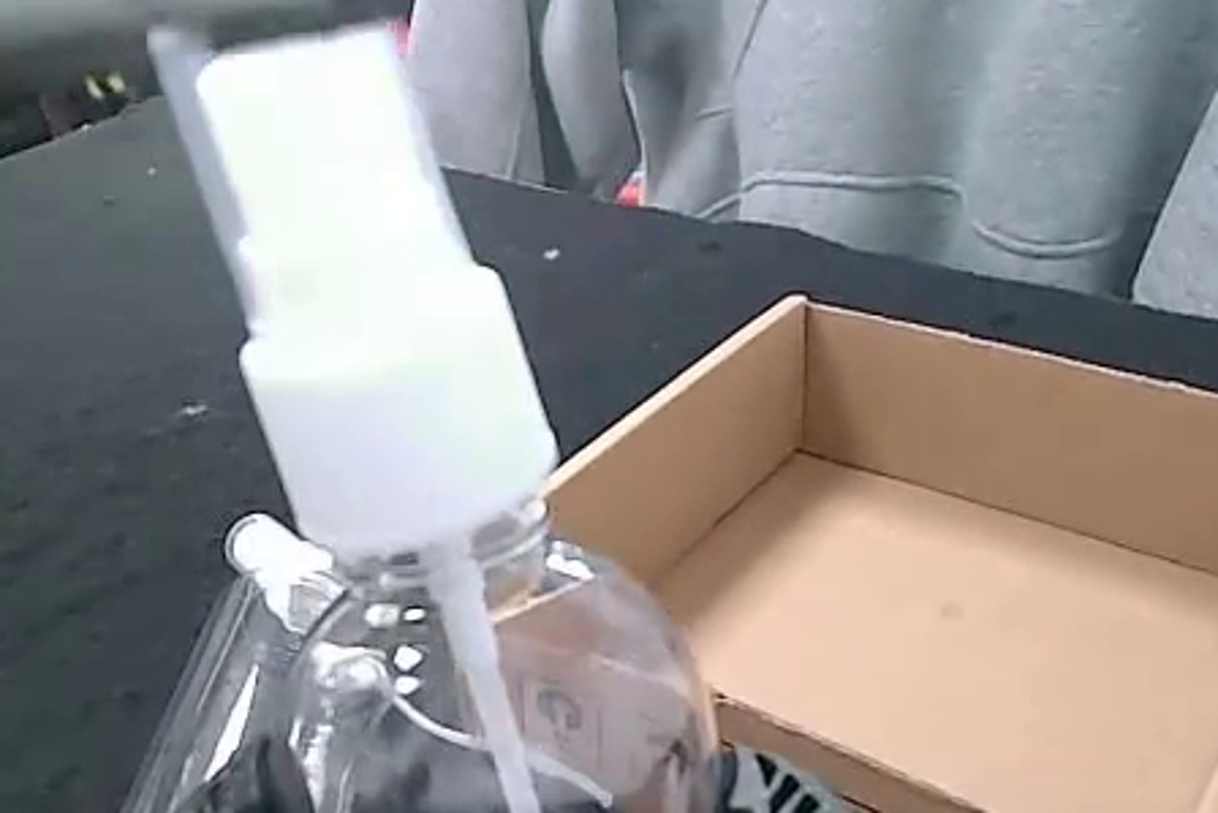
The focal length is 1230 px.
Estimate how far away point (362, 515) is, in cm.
9.8
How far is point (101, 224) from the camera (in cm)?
59.3
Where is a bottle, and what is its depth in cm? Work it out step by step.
Location: (501, 724)
Endpoints: (297, 660), (660, 606)
Size in pixels = √((660 − 297)² + (660 − 606)²) = 367 px
Physical size ≈ 3.5 cm
Depth = focal length × physical size ÷ size in pixels = 1230 × 3.5 ÷ 367 = 11.7 cm
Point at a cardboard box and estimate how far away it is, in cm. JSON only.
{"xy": [1007, 588], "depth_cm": 32.9}
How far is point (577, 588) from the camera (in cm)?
11.4
